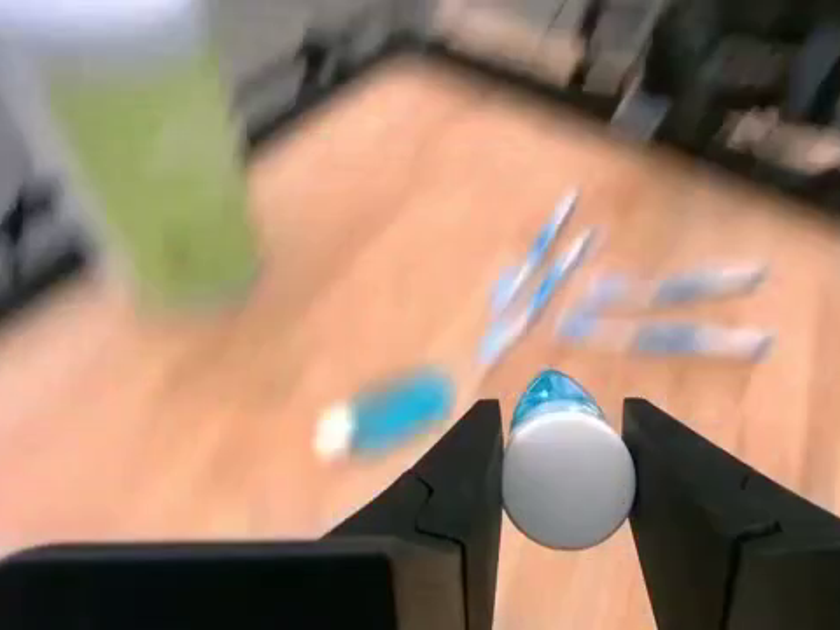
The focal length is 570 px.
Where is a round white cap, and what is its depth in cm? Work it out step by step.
Pixel: (566, 461)
Edge pixels: (568, 412), (568, 548)
Apparent span = 548 - 412 = 136 px
True span ≈ 2.3 cm
Distance from the camera = focal length × true span / apparent span = 570 × 2.3 / 136 = 9.6 cm
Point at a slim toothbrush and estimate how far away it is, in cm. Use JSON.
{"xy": [517, 279], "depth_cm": 48.1}
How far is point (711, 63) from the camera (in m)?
0.33
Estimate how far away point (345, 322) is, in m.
0.42
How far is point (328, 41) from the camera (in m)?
0.63
